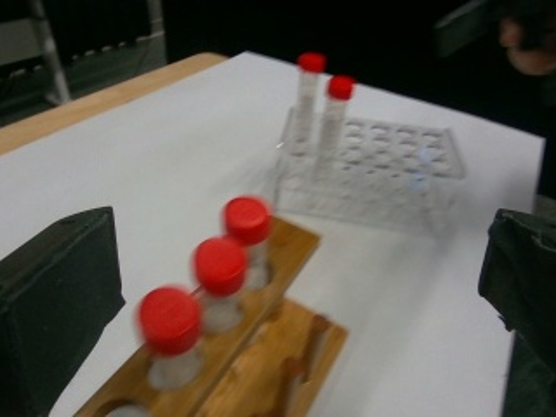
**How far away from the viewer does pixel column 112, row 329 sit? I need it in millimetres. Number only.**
254

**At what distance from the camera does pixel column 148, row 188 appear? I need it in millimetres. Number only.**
376

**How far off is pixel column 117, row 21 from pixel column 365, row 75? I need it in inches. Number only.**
73.9

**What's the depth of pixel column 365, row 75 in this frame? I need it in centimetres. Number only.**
116.1

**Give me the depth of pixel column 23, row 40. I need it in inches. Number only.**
60.8

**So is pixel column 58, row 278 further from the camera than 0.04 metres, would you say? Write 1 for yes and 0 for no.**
1

